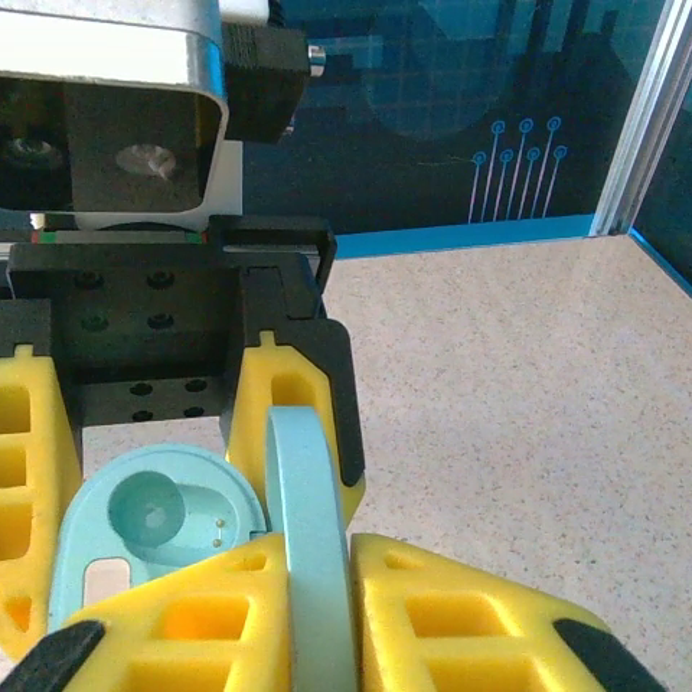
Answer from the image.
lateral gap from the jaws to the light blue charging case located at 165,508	Left by 3.2 centimetres.
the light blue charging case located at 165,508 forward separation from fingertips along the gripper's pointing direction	2.1 centimetres.
